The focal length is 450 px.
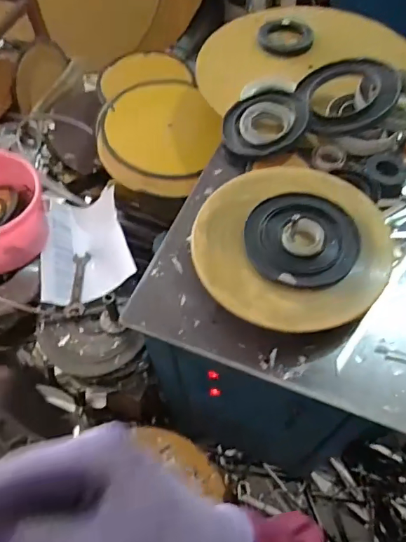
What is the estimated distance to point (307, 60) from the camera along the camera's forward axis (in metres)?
1.002

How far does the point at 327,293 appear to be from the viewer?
622mm

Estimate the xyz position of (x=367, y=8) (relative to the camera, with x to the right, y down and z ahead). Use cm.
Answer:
(64.8, -102.6, 182.0)

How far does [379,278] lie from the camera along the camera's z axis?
63.0 cm

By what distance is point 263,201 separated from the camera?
2.216 feet

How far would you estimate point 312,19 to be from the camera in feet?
3.387

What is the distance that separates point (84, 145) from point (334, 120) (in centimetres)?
68.5

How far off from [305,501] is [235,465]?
0.700 ft

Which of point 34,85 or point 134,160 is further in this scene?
point 34,85

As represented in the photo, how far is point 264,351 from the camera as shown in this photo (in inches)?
24.57

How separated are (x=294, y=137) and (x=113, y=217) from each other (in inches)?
17.10

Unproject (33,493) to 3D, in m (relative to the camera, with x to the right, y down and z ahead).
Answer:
(-0.074, 0.097, 0.190)

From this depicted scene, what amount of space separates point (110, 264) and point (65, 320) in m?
0.148

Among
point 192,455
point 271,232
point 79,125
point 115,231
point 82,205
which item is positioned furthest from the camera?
point 79,125

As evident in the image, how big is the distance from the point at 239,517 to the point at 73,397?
0.796 meters

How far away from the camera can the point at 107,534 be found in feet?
0.631

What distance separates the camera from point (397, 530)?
111.6cm

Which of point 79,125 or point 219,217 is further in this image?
point 79,125

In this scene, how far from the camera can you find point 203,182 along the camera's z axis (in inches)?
31.67

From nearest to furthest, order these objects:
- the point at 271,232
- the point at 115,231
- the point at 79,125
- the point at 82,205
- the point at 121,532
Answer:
the point at 121,532
the point at 271,232
the point at 115,231
the point at 82,205
the point at 79,125

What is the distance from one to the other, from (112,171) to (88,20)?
1577 mm

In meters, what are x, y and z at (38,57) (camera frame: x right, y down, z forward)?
(-0.429, -0.555, 1.228)

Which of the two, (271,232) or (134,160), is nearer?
(271,232)
